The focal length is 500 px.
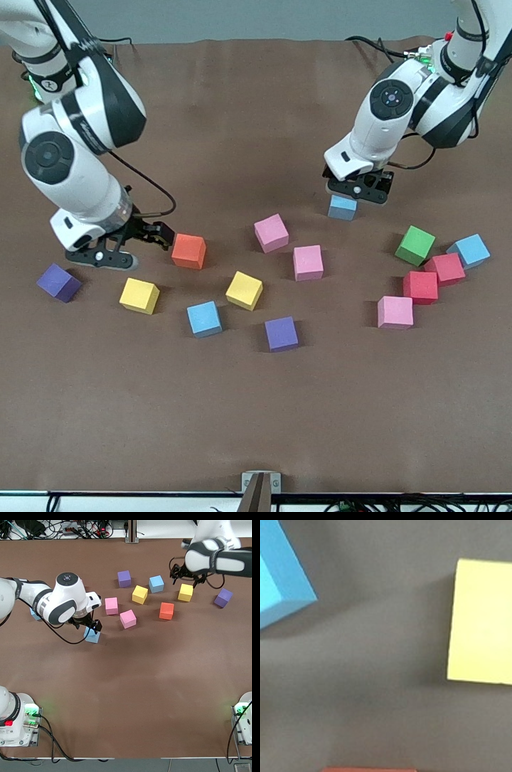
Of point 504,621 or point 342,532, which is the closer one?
point 504,621

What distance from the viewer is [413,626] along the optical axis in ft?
1.041

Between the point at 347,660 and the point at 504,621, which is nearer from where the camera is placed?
the point at 504,621

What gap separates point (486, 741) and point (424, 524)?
14.0 cm

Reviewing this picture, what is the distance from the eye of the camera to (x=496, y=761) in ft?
1.031

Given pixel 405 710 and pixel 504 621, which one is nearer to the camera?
pixel 504 621

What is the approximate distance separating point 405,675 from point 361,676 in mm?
28

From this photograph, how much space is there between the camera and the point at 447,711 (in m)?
0.318

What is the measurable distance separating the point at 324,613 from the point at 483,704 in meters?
0.117

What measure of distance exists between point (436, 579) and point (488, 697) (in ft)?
0.263

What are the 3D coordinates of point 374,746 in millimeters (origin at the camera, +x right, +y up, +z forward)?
(-7, -66, 328)

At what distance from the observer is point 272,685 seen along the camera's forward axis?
337 mm

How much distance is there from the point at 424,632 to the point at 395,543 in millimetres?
56

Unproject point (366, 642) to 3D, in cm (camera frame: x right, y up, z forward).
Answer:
(-1.1, 0.1, 32.3)

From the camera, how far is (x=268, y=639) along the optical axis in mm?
335

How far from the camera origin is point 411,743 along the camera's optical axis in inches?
12.73

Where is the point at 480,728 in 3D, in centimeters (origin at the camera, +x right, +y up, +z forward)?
(6.0, -5.3, 31.5)

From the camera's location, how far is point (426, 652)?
1.040 feet

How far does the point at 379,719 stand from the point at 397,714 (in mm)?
12

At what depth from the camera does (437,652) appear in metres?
0.316

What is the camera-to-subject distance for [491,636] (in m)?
0.252
